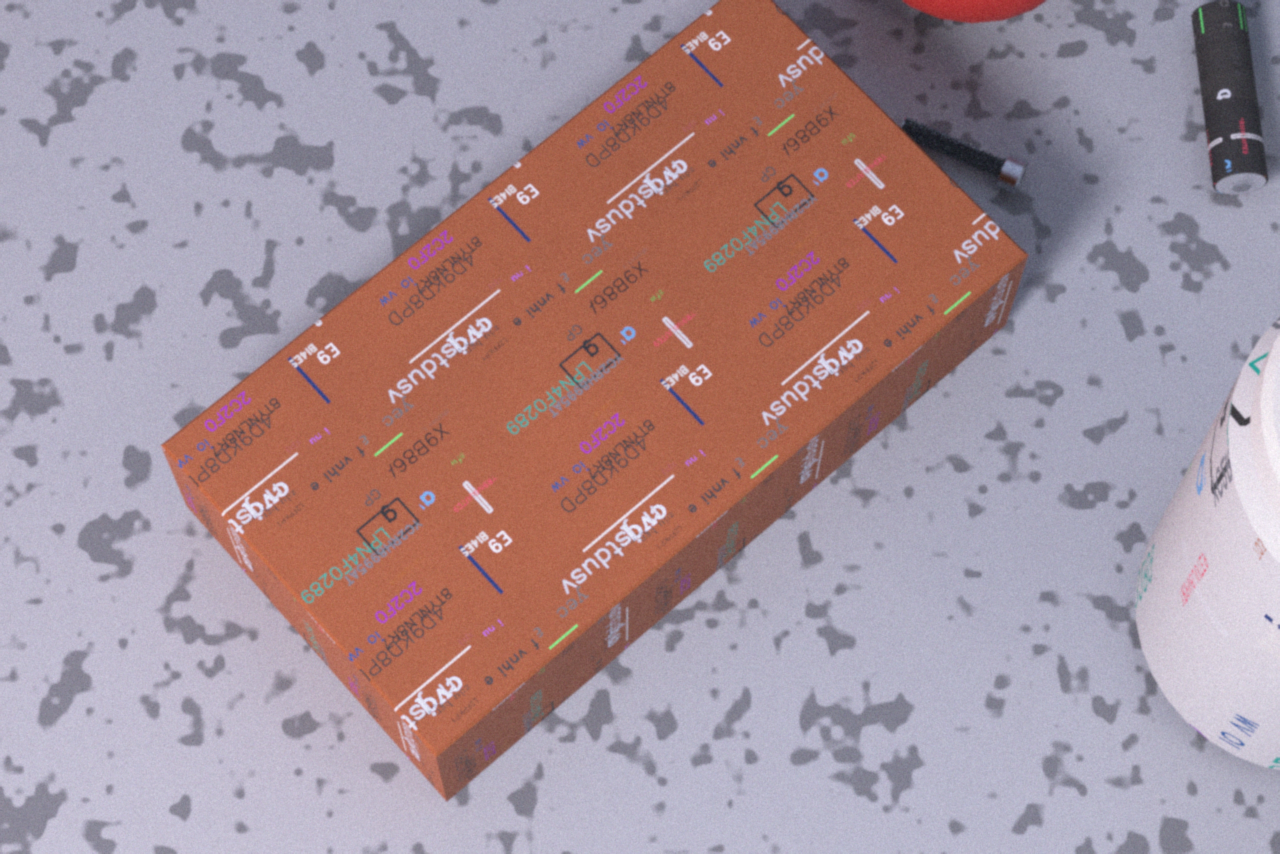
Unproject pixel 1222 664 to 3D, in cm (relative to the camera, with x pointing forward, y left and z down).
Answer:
(69.3, -13.3, 5.4)

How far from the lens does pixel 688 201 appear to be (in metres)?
0.741

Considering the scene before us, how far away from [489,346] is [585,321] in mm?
24

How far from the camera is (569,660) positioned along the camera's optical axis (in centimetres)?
71.6

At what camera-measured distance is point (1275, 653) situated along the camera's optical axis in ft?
2.180

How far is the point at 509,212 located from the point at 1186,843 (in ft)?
0.736

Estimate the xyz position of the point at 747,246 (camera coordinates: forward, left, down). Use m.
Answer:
(0.737, -0.026, -0.044)

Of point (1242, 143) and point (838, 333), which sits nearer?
point (838, 333)

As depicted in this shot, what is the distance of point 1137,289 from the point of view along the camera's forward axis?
0.785 meters

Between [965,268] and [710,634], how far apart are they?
0.110 metres

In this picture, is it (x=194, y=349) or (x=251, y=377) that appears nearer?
(x=251, y=377)

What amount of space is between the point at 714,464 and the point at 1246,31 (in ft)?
0.649

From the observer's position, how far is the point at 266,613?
754 millimetres

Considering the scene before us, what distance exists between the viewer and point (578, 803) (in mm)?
739

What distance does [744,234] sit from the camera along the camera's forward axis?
73.8 centimetres

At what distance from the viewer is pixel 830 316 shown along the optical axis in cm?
73.1
